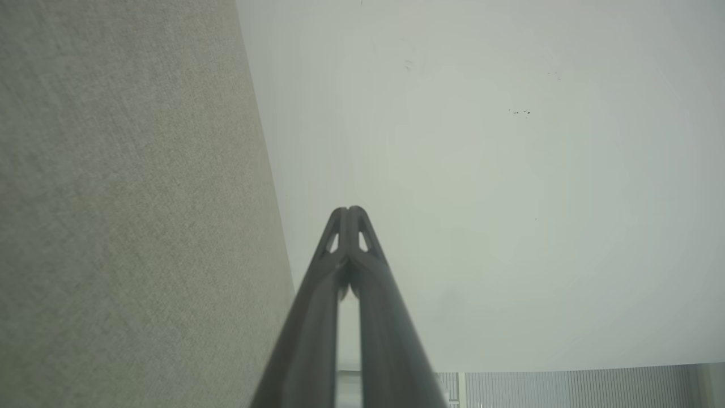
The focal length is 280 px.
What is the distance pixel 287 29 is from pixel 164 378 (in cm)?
54.8

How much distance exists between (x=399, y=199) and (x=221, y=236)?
0.506 metres

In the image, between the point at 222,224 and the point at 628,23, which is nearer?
the point at 222,224

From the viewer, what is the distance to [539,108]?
576mm

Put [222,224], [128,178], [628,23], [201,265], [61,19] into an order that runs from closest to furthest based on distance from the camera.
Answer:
[61,19]
[128,178]
[201,265]
[222,224]
[628,23]

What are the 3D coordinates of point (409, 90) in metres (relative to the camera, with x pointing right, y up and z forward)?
(0.105, 0.217, 0.570)

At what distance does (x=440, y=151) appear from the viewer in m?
0.641

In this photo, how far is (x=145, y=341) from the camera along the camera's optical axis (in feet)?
0.585

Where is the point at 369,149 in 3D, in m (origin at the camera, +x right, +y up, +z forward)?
(0.025, 0.107, 0.641)

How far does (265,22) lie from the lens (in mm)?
508

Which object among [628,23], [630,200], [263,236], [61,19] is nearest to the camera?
[61,19]

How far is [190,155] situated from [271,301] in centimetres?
25.6

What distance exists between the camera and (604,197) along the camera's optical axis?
2.162ft

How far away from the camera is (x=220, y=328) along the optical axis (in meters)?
0.265

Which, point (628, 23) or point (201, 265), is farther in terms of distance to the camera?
point (628, 23)

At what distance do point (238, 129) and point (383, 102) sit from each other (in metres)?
0.359

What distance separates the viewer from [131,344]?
167 millimetres

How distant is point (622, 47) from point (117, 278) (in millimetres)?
806

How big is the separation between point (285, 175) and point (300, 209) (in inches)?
4.18

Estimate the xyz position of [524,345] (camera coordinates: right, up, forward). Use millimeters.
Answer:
(555, -500, 899)

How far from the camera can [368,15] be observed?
499 millimetres

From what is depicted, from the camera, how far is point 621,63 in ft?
1.685

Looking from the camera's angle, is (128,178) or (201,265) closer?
(128,178)
